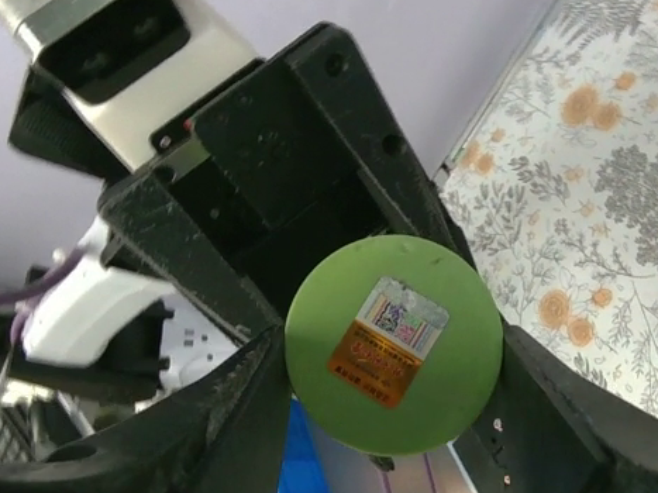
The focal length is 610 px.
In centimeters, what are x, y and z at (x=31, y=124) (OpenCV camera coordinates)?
(-12.0, -5.0, 26.3)

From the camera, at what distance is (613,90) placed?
1.959 ft

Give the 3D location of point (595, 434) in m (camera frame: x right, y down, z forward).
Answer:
(0.035, 0.025, 0.076)

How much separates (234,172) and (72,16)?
0.224 feet

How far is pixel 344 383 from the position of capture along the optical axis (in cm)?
13.6

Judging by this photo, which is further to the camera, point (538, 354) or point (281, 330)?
point (281, 330)

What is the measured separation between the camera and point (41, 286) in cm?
46.9

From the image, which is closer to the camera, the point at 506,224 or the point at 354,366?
the point at 354,366

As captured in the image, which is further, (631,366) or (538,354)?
(631,366)

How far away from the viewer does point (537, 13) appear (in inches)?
29.02

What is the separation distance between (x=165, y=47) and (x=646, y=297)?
468 mm

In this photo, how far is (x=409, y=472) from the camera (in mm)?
718

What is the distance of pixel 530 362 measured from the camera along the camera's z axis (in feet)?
0.368

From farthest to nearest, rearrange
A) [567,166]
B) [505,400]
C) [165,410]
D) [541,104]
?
[541,104] > [567,166] > [505,400] > [165,410]

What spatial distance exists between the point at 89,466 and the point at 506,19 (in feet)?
2.663

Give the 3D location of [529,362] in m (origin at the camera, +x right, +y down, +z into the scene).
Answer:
(0.038, 0.022, 0.113)

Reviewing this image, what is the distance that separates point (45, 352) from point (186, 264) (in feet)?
1.105

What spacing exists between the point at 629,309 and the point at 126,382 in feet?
1.458

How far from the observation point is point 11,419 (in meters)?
0.783

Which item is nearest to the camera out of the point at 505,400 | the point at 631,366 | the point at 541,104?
the point at 505,400

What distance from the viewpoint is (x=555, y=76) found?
670 mm

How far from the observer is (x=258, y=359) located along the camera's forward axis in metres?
0.119

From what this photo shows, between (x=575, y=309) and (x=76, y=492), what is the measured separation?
586 mm
